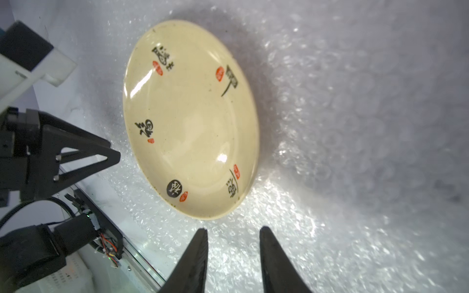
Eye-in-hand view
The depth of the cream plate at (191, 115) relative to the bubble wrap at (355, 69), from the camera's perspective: farther.
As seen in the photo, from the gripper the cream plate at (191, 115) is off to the left.
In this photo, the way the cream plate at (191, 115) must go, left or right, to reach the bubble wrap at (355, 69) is right.
